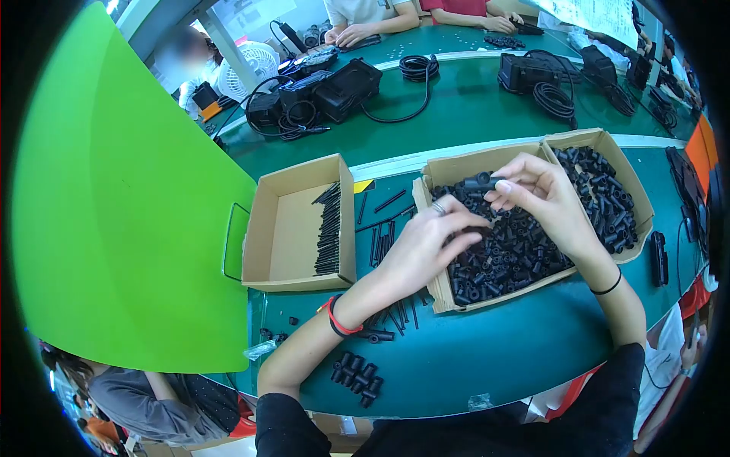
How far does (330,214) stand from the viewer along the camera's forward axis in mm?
409

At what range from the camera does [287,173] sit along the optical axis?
0.456m

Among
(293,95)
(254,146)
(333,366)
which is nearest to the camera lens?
(333,366)

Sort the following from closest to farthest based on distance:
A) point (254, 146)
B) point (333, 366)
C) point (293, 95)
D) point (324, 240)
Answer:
point (333, 366), point (324, 240), point (293, 95), point (254, 146)

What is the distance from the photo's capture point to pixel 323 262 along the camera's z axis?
37.4 cm

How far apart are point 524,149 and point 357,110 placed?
427mm

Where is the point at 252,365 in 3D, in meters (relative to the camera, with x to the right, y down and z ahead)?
(-0.212, 0.258, 0.326)

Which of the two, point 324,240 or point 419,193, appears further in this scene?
point 324,240

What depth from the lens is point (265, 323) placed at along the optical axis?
1.166ft

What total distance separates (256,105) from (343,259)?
0.601 m

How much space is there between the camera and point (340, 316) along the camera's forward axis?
24.1 cm

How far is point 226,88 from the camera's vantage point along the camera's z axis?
0.633 metres

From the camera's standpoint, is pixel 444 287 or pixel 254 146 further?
pixel 254 146

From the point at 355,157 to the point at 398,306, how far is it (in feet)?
1.495

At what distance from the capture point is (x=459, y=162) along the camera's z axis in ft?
1.038

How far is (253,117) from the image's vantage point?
601 millimetres

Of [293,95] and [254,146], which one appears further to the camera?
[254,146]

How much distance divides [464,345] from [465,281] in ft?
0.319

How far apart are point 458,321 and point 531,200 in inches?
7.47

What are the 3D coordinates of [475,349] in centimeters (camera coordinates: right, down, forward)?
(15.3, 18.2, 27.5)

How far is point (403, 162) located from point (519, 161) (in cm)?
24.5

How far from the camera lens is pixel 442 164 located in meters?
0.324

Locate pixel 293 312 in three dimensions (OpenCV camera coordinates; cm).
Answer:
(-12.6, 14.7, 35.0)
